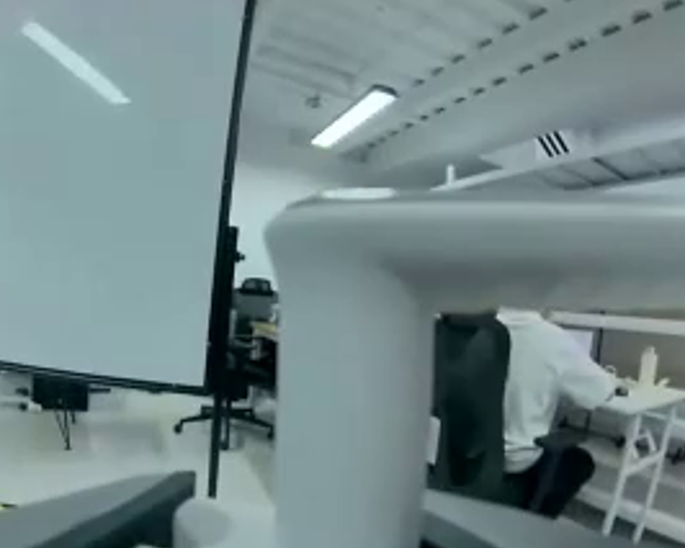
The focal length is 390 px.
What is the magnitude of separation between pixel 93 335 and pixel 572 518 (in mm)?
2258

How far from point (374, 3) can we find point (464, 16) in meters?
0.600

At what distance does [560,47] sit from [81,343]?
3288mm

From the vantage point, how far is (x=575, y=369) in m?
1.252

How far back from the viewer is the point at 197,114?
2.296 ft

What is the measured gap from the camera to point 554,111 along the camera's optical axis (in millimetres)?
2716

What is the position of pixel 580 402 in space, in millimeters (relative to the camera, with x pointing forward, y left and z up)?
(1234, -826, -431)

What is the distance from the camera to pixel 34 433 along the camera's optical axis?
187.9 centimetres

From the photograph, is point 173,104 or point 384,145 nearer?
point 173,104

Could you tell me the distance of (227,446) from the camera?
7.374 ft

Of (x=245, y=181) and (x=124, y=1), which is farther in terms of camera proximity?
(x=245, y=181)

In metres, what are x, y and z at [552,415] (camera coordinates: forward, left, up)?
(1.311, -0.766, -0.500)

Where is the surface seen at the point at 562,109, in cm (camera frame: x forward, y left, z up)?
(264.6, -164.9, 119.6)

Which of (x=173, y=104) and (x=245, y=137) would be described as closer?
(x=173, y=104)

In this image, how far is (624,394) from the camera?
1.280 m

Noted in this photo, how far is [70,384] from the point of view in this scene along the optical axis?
236.6cm

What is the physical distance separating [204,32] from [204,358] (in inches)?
26.69

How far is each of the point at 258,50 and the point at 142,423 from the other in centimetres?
297.1

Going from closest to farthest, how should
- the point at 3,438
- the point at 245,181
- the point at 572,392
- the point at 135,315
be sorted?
1. the point at 135,315
2. the point at 572,392
3. the point at 3,438
4. the point at 245,181

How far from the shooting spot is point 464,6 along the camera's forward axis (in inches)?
86.59

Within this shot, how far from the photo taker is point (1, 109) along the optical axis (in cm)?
59.7

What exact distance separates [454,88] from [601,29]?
115.9 cm

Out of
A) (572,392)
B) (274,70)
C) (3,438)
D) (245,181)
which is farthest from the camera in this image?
(245,181)
